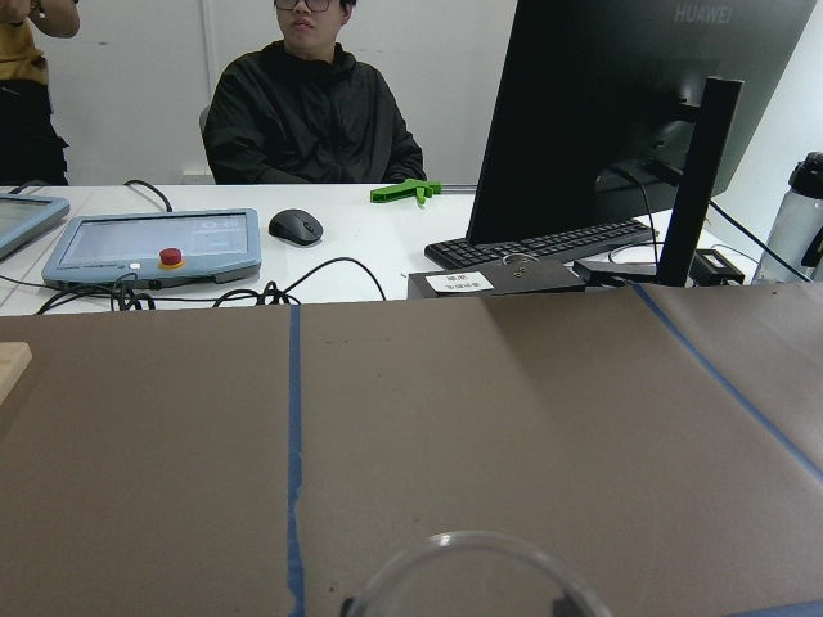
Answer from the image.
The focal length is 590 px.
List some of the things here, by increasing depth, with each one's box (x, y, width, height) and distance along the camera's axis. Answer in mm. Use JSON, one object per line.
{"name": "wooden block", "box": [0, 342, 32, 62], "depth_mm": 506}
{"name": "black computer monitor", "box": [467, 0, 348, 244], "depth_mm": 674}
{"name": "black box", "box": [408, 260, 178, 40], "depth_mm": 811}
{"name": "black box", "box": [689, 248, 56, 39], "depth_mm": 951}
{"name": "black computer mouse", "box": [269, 208, 55, 38], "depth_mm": 1022}
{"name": "black keyboard", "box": [424, 220, 229, 50], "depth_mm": 1065}
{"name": "green clamp", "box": [370, 179, 72, 27], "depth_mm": 1235}

